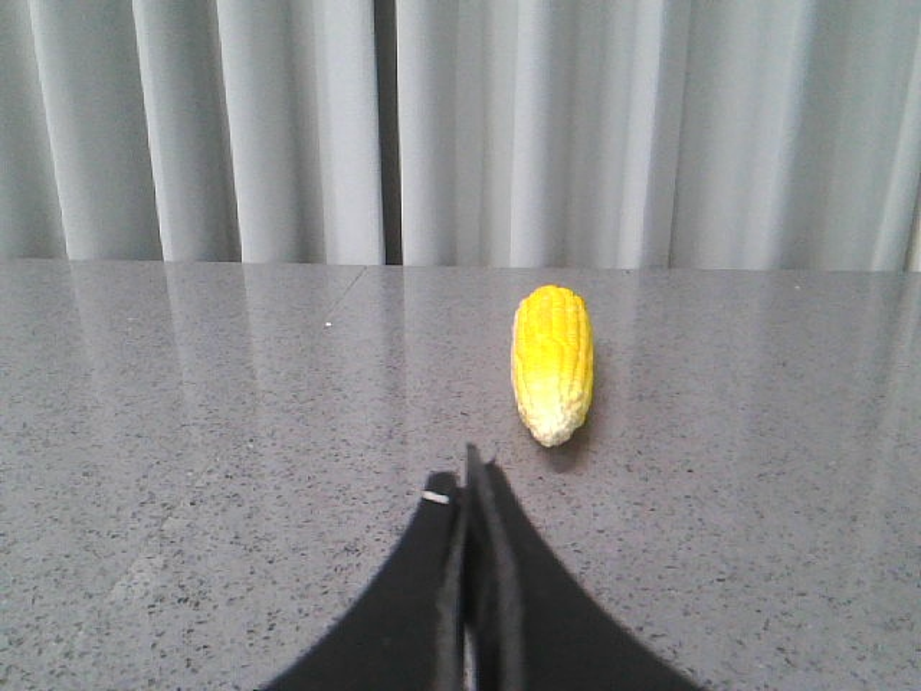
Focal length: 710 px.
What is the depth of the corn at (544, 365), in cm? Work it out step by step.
True size ≈ 4.6 cm
Opposite edges: (511, 365), (593, 365)
Apparent size = 593 - 511 = 82 px
Depth = focal length * true size / apparent size = 710 * 4.6 / 82 = 39.8 cm
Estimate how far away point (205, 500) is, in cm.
32.5
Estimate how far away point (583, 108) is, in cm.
70.9
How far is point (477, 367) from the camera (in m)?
0.481
